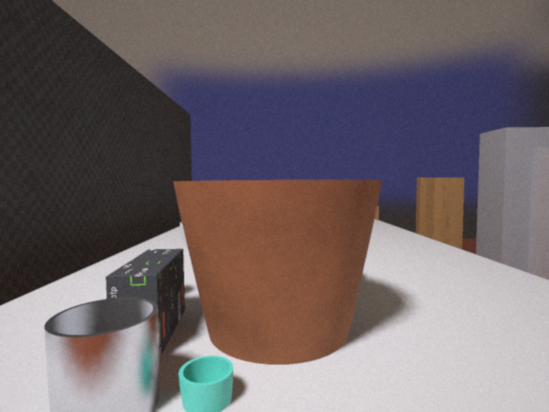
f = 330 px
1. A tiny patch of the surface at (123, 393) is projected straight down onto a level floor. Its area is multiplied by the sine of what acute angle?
1°
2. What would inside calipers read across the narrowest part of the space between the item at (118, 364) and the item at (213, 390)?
0.6 inches
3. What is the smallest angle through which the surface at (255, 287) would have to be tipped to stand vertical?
11°
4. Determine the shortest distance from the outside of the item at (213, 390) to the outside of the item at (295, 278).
1.3 inches
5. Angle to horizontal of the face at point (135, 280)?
88°
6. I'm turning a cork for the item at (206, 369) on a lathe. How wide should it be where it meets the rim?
1.3 inches
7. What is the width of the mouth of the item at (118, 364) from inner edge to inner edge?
2.5 inches
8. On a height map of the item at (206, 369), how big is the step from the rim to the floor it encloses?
0.8 inches
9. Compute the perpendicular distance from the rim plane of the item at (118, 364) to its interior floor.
2.5 inches
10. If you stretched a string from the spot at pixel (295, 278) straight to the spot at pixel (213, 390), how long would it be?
3.8 inches
